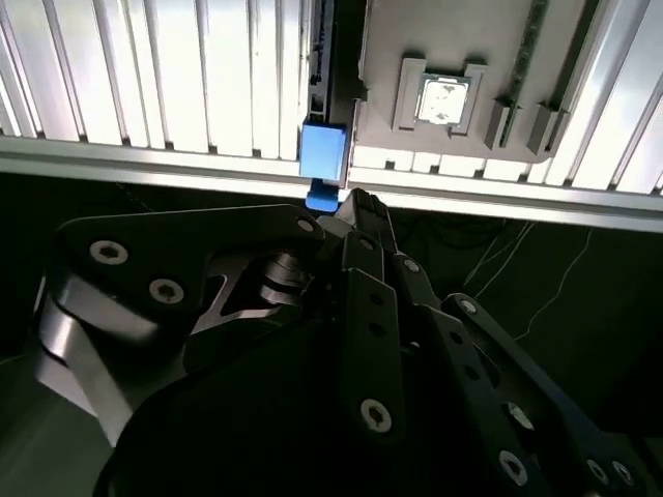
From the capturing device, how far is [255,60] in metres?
0.326

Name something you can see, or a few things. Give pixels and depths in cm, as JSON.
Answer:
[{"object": "grey fixture plate", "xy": [394, 42], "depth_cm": 30.4}]

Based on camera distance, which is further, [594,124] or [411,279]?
[594,124]

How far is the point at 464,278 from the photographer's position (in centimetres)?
144.9

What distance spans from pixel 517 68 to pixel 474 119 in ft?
0.149

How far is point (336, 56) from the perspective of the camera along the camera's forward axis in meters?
0.177

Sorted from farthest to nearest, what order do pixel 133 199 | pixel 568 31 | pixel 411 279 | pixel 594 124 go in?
pixel 133 199 > pixel 594 124 > pixel 568 31 > pixel 411 279

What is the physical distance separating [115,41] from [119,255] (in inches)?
12.86

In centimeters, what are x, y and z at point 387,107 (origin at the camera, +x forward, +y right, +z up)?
(32.9, 4.6, 11.2)

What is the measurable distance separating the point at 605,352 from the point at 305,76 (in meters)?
1.798

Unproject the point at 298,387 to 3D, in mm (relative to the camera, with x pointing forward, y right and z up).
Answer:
(73, -6, -25)

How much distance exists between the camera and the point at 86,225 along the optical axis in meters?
0.076

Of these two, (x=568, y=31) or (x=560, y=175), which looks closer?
(x=568, y=31)

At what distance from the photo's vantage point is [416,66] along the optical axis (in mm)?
304

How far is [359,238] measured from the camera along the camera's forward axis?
12.6cm

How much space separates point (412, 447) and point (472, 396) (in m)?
0.017

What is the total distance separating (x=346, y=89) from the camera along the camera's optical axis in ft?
0.604

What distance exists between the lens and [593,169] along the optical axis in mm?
355
